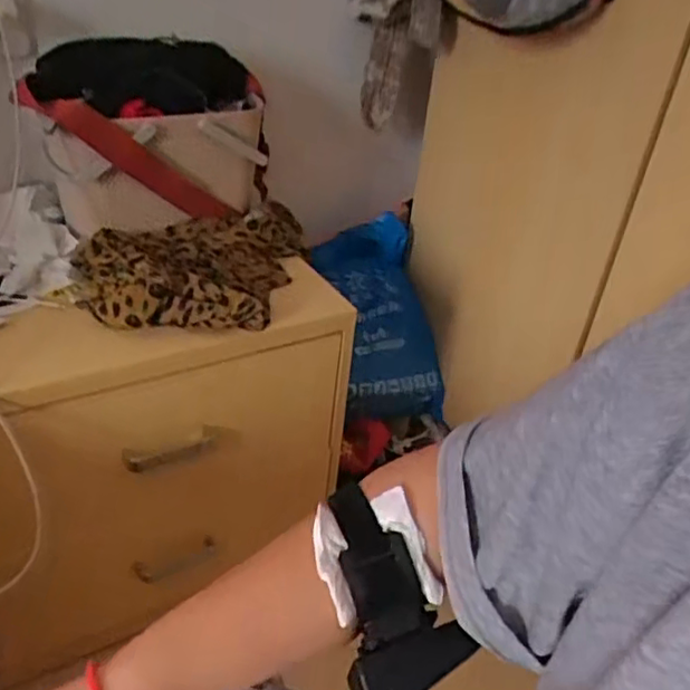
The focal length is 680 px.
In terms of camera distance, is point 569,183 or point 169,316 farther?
point 569,183

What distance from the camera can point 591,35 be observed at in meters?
0.84

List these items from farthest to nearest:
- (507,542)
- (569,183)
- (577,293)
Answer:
1. (577,293)
2. (569,183)
3. (507,542)

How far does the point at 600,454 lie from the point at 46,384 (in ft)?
1.86

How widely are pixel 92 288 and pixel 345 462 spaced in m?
0.51

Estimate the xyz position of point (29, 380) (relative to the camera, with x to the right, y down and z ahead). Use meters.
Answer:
(-0.307, 0.034, 0.665)

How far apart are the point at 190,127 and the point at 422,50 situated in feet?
1.35

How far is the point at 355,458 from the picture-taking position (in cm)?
112.0

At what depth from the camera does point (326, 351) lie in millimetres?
856

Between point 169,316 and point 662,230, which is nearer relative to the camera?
point 169,316

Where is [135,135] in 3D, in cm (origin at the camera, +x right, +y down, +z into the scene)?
(-24.3, -24.3, 79.4)

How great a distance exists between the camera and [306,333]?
813mm

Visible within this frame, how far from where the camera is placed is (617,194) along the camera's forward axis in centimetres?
127.3

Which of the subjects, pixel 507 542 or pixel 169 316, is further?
pixel 169 316

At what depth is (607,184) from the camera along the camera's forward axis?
1.22m

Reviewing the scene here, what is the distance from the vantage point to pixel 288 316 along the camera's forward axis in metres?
0.80

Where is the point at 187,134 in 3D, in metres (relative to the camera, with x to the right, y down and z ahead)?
(-0.186, -0.248, 0.807)

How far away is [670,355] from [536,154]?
914 mm

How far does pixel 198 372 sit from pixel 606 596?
0.57m

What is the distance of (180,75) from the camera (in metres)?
0.91

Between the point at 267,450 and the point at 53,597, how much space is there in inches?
12.24

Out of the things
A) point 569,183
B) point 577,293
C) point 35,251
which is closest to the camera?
point 35,251

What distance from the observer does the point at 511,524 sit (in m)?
0.30
